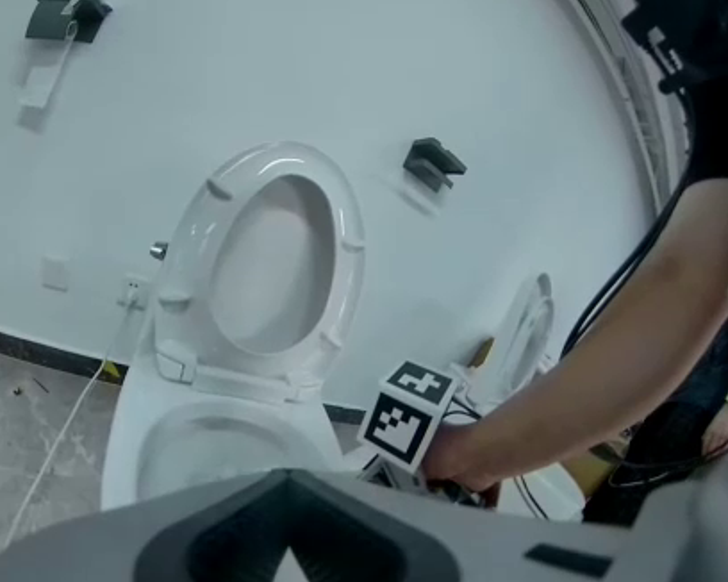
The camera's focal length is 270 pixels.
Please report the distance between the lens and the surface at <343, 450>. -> approx. 38.6in
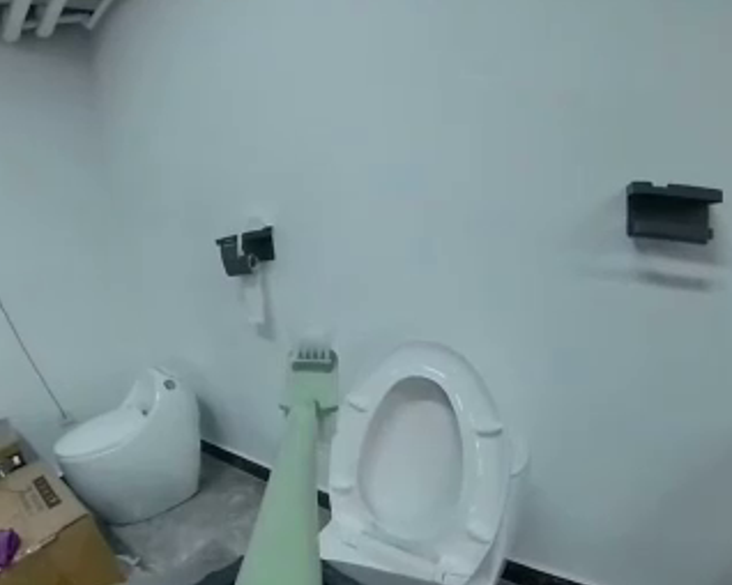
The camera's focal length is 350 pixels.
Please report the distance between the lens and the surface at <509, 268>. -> approx. 32.7in
